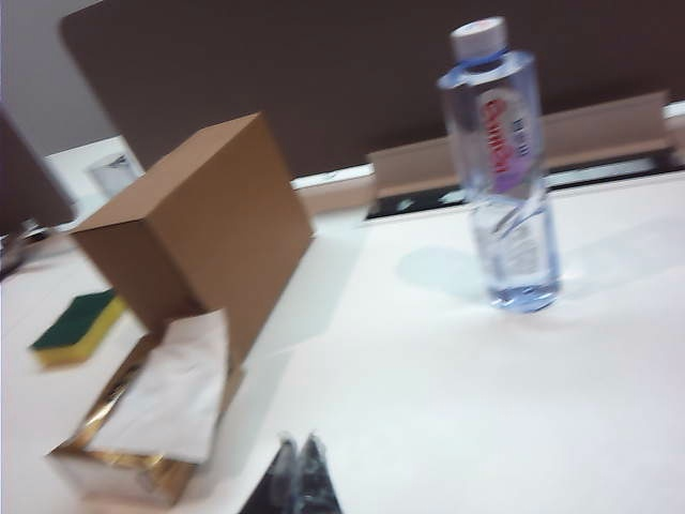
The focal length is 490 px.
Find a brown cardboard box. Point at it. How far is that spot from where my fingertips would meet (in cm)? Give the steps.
Where the fingertips would meet: at (303, 445), depth ≈ 9.6 cm
Brown cardboard box: at (208, 232), depth ≈ 45.5 cm
Forward = object depth - fingertip depth = 45.5 - 9.6 = 35.9 cm
Right of the fingertips ≈ -12.2 cm
Down from the fingertips ≈ -5.8 cm
Distance = √(forward² + right² + down²) = √(35.9² + (-12.2)² + (-5.8)²) = 38.4 cm
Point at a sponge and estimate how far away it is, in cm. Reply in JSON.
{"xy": [77, 332], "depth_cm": 58.6}
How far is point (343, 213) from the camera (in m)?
0.685
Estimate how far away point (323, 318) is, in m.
0.503
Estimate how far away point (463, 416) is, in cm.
35.5
